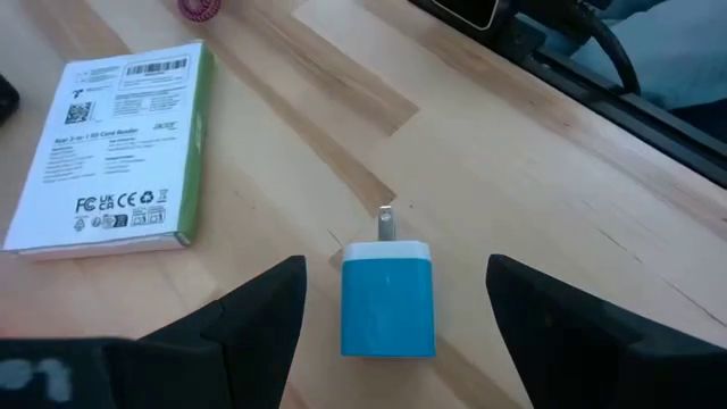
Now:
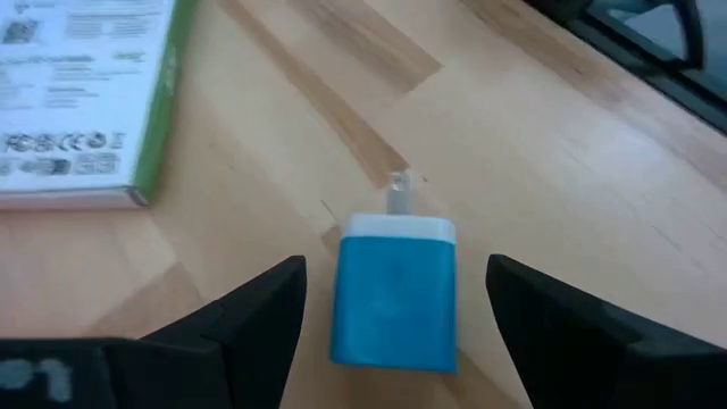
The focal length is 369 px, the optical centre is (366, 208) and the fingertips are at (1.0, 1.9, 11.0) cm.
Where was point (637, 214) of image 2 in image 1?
[586, 221]
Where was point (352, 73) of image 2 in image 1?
[345, 121]
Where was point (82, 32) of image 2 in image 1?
[126, 108]
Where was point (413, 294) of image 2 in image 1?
[399, 301]
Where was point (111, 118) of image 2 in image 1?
[156, 178]
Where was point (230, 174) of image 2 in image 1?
[253, 214]
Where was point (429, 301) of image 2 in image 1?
[412, 305]
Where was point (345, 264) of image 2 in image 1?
[348, 281]
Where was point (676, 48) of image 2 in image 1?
[614, 76]
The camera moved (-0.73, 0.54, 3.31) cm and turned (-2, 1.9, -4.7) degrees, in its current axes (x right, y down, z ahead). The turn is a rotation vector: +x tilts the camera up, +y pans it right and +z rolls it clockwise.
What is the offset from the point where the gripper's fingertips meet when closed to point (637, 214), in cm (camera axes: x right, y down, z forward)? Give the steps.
Same point in image 1: (586, 221)
Lens distortion: small
Corrected for the turn = (586, 221) rotated by (2, -1.9, 4.7) degrees = (568, 225)
Parallax in x = 568 - 637 = -69 px
Pixels from centre = 568 - 366 = 202 px
Depth = (focal length * move right - pixels from centre * move ahead) / parallax = (369 * (-0.73) - 202 * 3.31) / (-69) = (-269.37 - 668.62) / (-69) = -937.99 / (-69) = 13.6 cm
Right of the camera = (x - centre x) * depth / focal length = (637 - 366) * 13.6 / 369 = 10.0 cm
Down from the camera = (y - centre y) * depth / focal length = (214 - 208) * 13.6 / 369 = 0.2 cm
Offset = (right, down, depth) - fingertips = (10.0, 0.2, 13.6) - (1.0, 1.9, 11.0) = (9.0, -1.7, 2.6) cm
Between the fingers? no
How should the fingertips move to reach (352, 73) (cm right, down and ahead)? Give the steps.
Same point in image 1: (345, 121)
Lens distortion: small
Corrected for the turn = (345, 121) rotated by (2, -1.9, 4.7) degrees = (340, 105)
Parallax in y = 105 - 73 = 32 px
Pixels from centre = 105 - 208 = -103 px
Depth = (focal length * move down - pixels from centre * move ahead) / parallax = (369 * 0.54 - (-103) * 3.31) / 32 = (199.26 - (-340.93)) / 32 = 540.19 / 32 = 16.9 cm
Right of the camera = (x - centre x) * depth / focal length = (352 - 366) * 16.9 / 369 = -0.6 cm
Down from the camera = (y - centre y) * depth / focal length = (73 - 208) * 16.9 / 369 = -6.2 cm
Offset = (right, down, depth) - fingertips = (-0.6, -6.2, 16.9) - (1.0, 1.9, 11.0) = (-1.6, -8.1, 5.9) cm
Between the fingers? no
